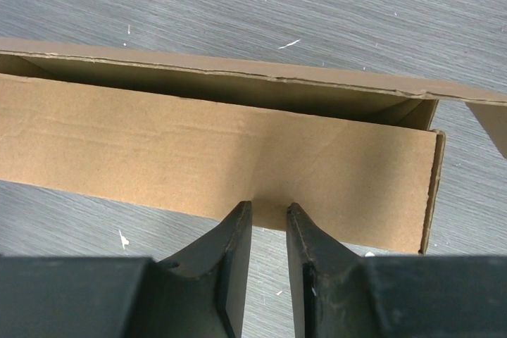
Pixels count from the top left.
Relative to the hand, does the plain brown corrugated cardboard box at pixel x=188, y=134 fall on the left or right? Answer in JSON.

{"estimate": "left"}

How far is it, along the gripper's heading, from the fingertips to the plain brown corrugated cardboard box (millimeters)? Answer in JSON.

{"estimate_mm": 33}

